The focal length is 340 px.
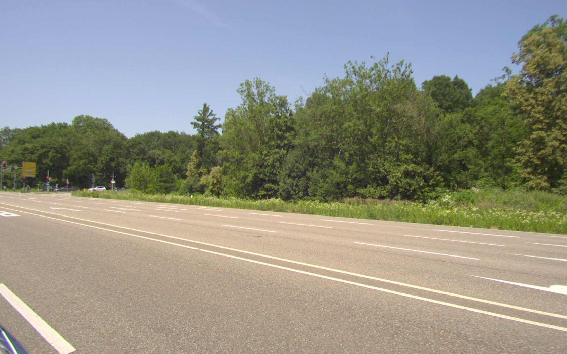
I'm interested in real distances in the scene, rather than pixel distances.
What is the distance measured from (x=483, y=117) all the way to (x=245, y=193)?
2796cm

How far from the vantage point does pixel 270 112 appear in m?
41.6

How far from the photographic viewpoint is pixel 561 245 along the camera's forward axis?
10911 mm

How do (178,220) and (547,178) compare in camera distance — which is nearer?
(178,220)

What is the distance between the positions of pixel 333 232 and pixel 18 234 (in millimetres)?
10110

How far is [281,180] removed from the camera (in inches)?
1557

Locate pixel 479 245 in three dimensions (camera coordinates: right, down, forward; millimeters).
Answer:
(5869, 1983, 10229)

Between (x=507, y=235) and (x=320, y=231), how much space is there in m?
7.75

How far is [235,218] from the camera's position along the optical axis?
18981 millimetres

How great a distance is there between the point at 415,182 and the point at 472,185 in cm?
564

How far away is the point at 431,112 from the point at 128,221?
26543 mm

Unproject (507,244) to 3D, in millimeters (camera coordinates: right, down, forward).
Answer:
(7143, 2078, 10901)

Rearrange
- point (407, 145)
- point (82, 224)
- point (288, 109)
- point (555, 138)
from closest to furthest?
point (82, 224)
point (555, 138)
point (407, 145)
point (288, 109)

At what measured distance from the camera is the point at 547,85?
1039 inches

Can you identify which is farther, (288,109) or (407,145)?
(288,109)

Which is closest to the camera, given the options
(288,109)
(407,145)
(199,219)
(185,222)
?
(185,222)

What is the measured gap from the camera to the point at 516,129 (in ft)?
108

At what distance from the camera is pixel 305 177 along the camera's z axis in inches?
1476

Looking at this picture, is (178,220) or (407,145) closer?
(178,220)

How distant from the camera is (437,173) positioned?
3182cm

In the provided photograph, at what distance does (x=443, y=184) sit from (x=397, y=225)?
45.8 feet

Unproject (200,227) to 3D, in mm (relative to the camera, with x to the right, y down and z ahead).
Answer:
(-3164, 1866, 12764)

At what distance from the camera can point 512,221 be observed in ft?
54.3
